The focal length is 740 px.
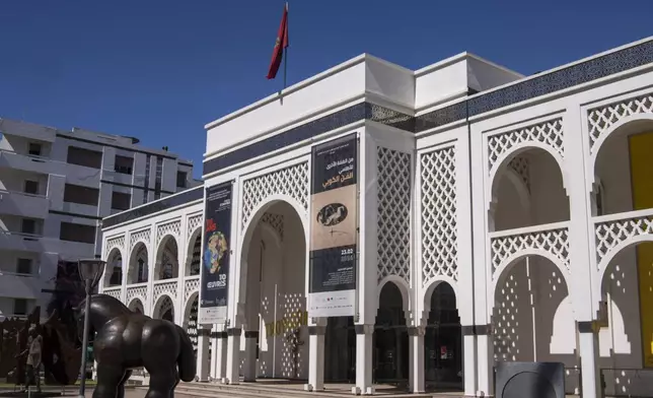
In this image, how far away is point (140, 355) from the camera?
26.7 ft

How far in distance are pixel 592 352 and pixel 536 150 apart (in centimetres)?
492

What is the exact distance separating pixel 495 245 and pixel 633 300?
109 inches

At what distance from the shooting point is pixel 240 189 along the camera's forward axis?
736 inches

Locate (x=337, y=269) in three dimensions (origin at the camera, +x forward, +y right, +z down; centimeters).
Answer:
(1495, 22, 143)

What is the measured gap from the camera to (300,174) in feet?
55.2

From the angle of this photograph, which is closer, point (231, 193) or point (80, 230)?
point (231, 193)

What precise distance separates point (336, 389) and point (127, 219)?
13486 millimetres

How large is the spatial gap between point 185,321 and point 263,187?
239 inches

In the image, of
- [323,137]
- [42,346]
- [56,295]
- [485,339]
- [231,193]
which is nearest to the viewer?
[42,346]

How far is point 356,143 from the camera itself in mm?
15047

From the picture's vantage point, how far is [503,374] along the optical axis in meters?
4.68

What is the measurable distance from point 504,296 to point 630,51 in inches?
223

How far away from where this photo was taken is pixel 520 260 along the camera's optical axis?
14031 millimetres

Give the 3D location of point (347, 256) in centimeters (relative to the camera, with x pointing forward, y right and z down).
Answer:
(1477, 42, 115)

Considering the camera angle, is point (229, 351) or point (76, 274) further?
point (76, 274)

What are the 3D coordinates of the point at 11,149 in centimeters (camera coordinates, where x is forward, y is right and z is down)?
(3634, -1552, -242)

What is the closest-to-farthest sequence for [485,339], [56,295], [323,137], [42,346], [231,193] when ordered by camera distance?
1. [42,346]
2. [485,339]
3. [323,137]
4. [231,193]
5. [56,295]

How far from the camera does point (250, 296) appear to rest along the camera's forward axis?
2033 centimetres

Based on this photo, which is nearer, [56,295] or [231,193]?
[231,193]

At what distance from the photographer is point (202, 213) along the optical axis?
73.0 ft

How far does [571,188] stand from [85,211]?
3060 cm

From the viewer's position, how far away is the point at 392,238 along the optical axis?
49.4ft
